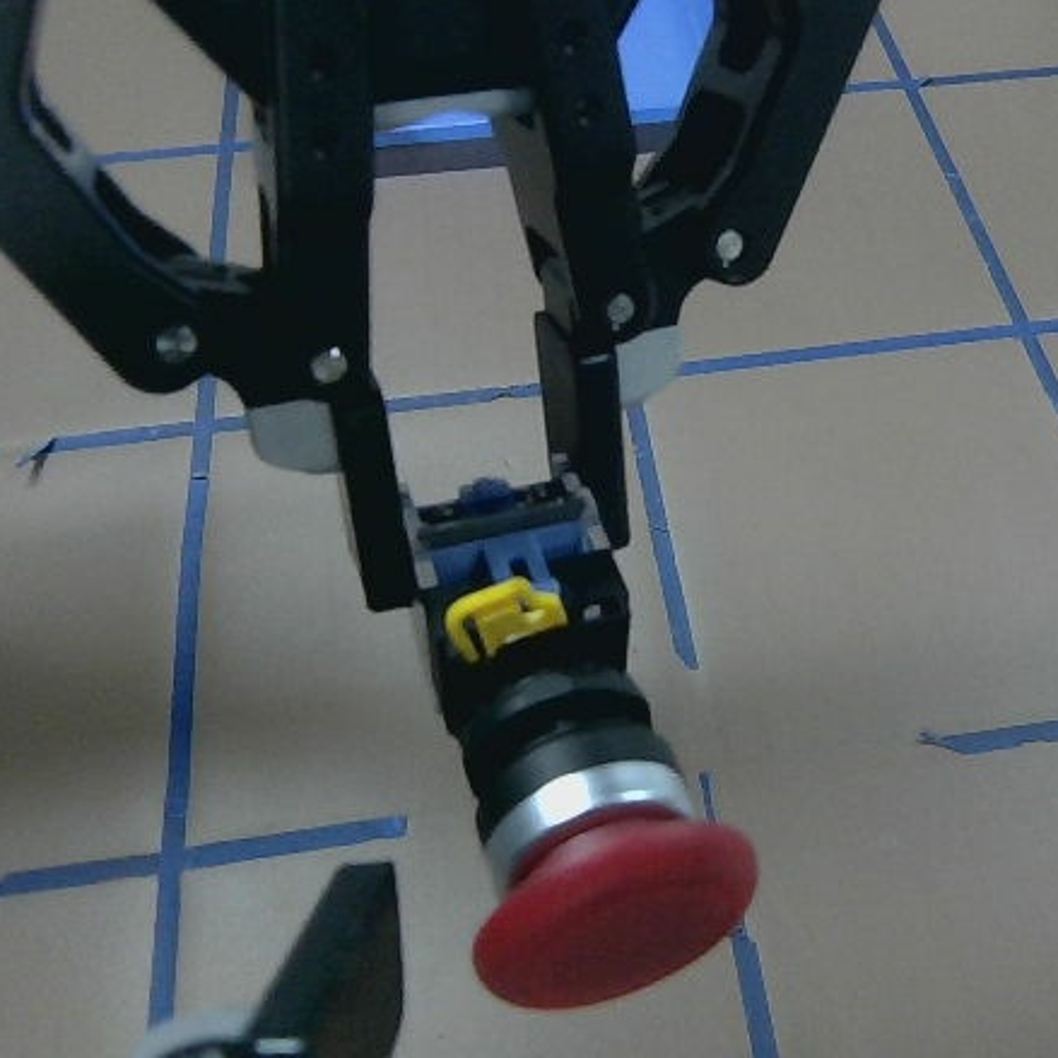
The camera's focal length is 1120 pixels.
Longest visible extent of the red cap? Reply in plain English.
Roughly 0.044 metres at its longest.
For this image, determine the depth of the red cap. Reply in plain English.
I'd say 0.164 metres.
